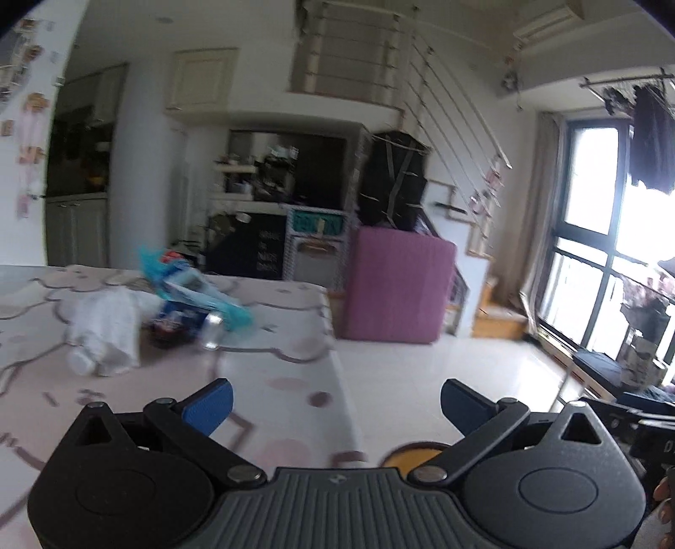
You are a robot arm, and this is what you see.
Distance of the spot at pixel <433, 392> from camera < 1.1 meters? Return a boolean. false
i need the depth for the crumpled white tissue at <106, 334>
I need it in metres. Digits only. 0.29
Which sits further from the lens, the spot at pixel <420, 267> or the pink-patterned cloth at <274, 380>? spot at pixel <420, 267>
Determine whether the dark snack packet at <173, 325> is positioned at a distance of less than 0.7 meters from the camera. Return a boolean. true
